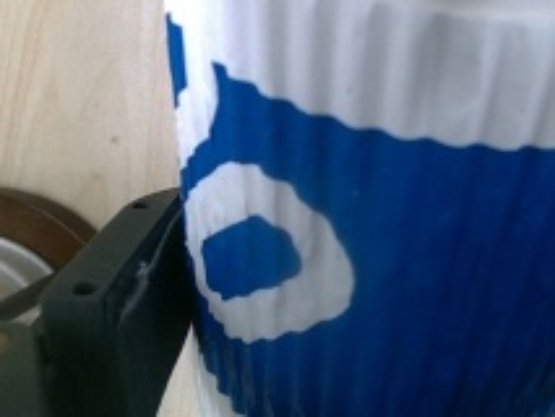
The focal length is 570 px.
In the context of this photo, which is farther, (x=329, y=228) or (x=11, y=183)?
(x=11, y=183)

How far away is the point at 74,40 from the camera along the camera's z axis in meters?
0.21

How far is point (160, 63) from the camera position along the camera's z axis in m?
0.20

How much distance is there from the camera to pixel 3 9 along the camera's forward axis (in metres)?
0.21

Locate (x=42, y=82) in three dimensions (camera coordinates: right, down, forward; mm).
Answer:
(-84, -46, 210)

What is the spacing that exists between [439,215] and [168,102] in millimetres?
171

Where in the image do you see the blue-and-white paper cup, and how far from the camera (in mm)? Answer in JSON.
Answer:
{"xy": [449, 267], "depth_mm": 50}

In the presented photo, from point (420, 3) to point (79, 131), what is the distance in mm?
191

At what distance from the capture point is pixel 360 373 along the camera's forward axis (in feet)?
0.19

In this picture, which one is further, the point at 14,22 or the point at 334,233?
the point at 14,22

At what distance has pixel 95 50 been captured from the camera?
20.6cm

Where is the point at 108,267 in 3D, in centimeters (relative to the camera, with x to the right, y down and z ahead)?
(-2.2, 0.8, 7.8)

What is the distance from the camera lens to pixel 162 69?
0.668ft

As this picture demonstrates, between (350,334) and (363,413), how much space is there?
0.01 m

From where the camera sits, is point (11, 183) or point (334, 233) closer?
point (334, 233)

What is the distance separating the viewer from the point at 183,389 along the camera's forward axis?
0.22m

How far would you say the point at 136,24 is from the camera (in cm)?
20.2
